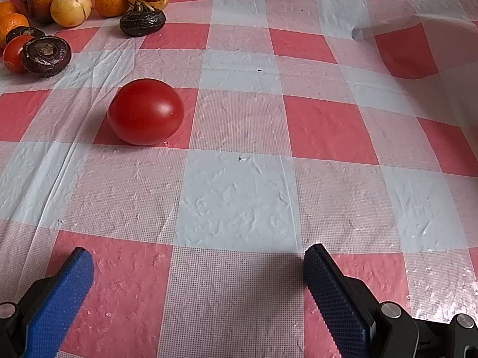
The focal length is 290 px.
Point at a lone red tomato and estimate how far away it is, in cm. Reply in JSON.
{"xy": [146, 112], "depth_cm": 14.1}
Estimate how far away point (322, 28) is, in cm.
25.3
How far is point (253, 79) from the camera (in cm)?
19.8
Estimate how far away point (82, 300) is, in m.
0.109
